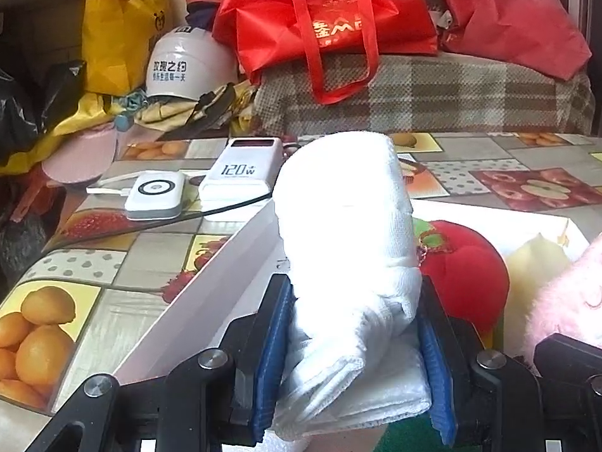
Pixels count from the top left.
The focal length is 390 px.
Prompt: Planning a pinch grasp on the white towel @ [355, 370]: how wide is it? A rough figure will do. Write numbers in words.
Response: Three centimetres

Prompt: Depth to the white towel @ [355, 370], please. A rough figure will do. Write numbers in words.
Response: Eight centimetres

